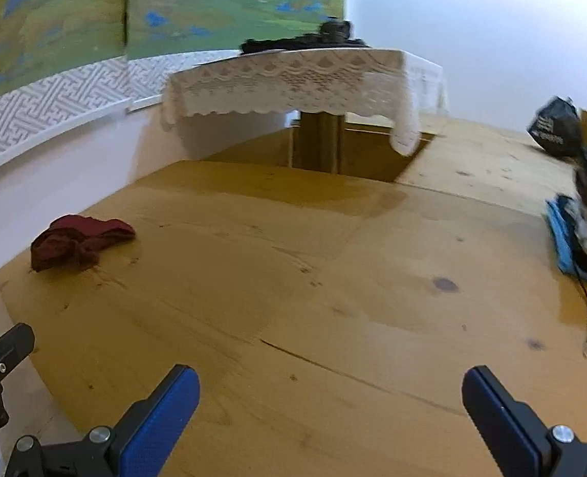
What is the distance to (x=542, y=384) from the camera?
20.0 centimetres

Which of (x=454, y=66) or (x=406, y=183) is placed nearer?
(x=406, y=183)

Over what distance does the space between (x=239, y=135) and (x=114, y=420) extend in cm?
109.0

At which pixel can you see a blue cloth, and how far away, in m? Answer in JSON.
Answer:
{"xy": [564, 246], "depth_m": 0.354}

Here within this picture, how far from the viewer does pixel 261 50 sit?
664 mm

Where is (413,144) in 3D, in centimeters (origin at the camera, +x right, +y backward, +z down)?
(22.5, -55.6, -18.6)

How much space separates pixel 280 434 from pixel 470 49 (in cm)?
190.0

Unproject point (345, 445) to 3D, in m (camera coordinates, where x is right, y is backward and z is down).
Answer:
(0.035, -0.192, 0.150)

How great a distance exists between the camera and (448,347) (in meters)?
0.260

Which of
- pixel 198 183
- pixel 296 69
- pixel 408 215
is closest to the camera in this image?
pixel 408 215

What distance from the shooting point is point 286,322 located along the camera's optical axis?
312 mm

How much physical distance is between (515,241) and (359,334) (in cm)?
32.7

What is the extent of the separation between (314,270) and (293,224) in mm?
129

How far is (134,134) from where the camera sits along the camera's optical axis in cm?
77.4

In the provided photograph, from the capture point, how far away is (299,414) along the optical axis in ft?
0.718

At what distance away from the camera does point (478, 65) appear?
132.7cm

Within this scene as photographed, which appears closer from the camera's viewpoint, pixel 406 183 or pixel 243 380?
pixel 243 380

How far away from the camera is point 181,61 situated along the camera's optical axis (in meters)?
0.826
